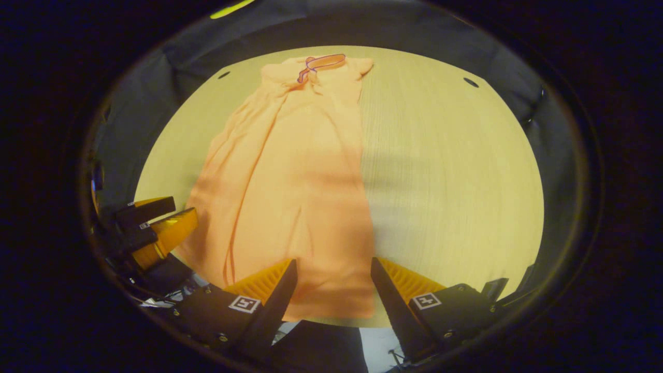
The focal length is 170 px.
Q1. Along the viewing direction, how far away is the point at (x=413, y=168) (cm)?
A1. Roughly 17.9 cm.

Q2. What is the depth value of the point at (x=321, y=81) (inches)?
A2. Roughly 9.6 in.

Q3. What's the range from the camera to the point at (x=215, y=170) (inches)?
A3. Roughly 7.3 in.

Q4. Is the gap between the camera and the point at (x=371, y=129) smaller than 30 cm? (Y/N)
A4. Y.

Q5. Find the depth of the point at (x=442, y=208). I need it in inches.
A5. Roughly 6.3 in.

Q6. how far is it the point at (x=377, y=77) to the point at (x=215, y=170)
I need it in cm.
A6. Roughly 34.7 cm.

